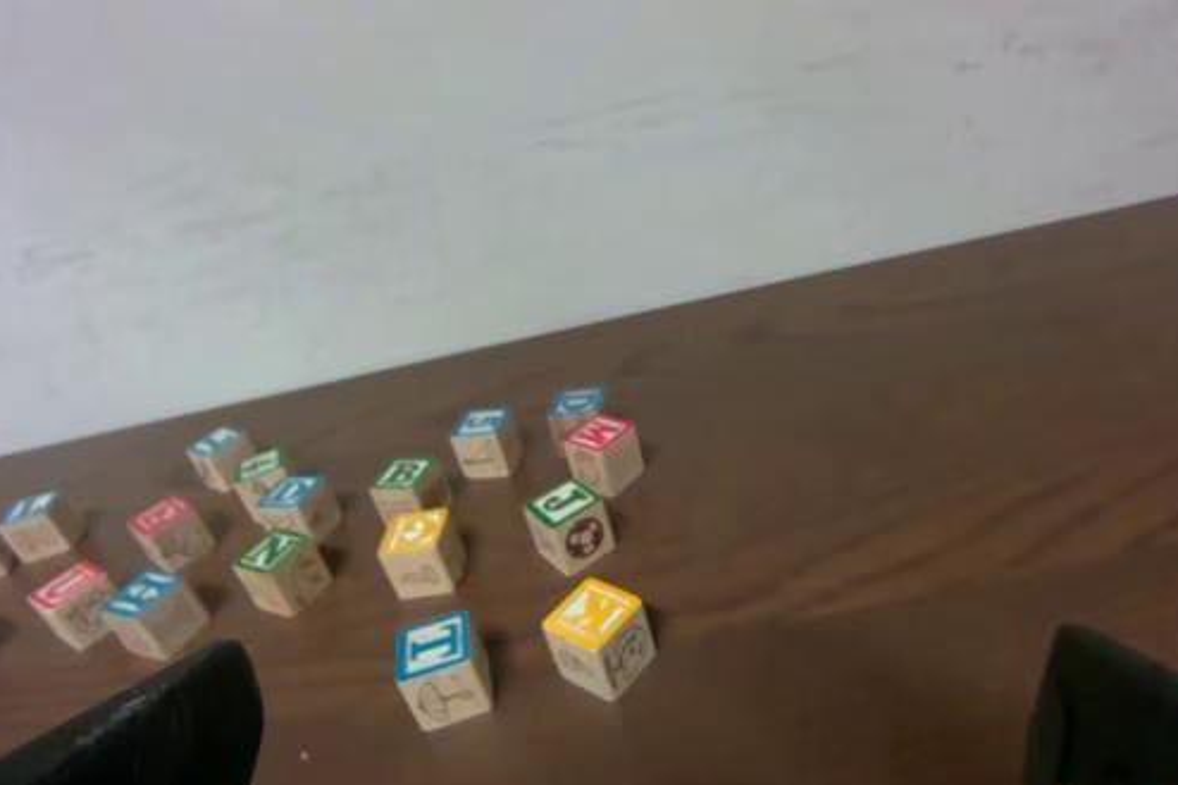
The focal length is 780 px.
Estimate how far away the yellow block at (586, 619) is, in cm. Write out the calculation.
Actual span ≈ 2.7 cm
Endpoints: (568, 638), (617, 589)
Span in the image = sqrt((617 - 568)^2 + (638 - 589)^2) = 69 px
Depth = focal length * actual span / span in the image = 780 * 2.7 / 69 = 30.5 cm
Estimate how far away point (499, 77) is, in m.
0.535
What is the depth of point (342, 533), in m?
0.442
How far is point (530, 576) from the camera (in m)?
0.376
